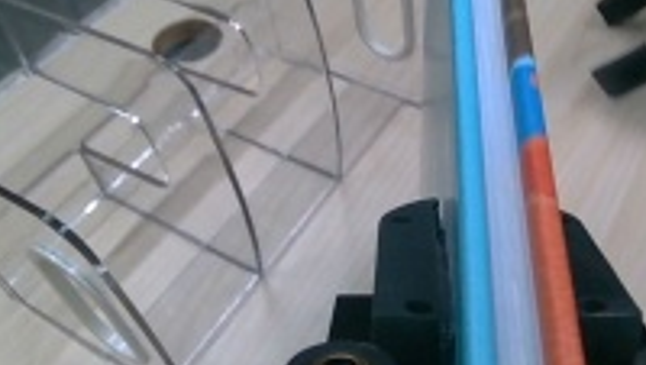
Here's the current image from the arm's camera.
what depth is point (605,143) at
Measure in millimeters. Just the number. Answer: 426
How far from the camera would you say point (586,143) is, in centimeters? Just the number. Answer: 42.8
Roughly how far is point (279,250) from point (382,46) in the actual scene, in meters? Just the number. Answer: 0.146
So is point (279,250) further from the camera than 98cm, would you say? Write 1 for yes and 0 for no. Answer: 0
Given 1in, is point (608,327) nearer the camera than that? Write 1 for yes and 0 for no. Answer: 0
